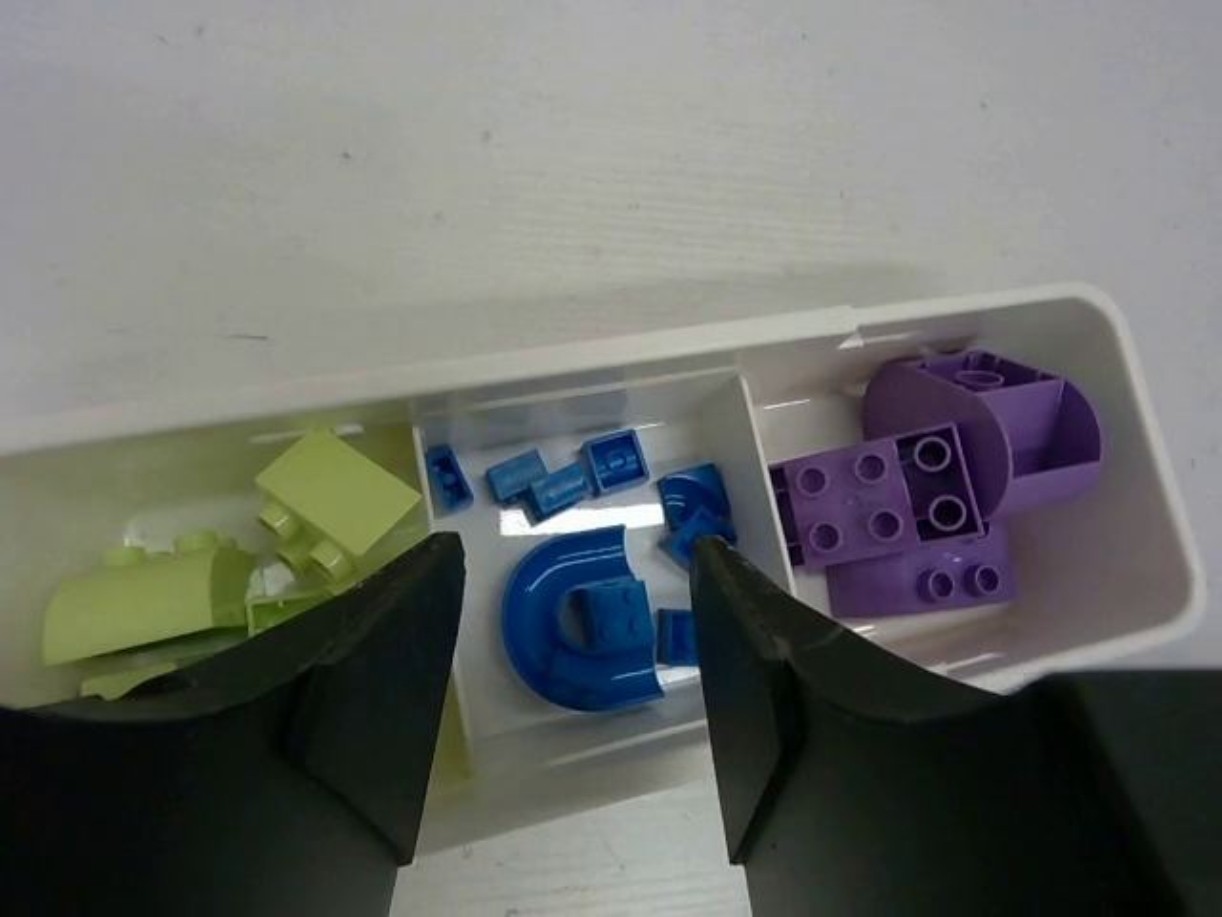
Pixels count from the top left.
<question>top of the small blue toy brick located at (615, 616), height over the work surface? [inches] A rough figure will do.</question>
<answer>Around 1 in</answer>
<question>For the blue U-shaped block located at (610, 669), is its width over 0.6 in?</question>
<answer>Yes</answer>
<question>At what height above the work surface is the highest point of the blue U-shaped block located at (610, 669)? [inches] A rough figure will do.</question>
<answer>Around 1 in</answer>
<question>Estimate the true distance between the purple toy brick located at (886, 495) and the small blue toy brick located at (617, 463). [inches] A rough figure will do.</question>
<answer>Around 3 in</answer>
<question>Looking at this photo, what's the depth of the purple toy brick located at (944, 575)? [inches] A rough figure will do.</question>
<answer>Around 9 in</answer>
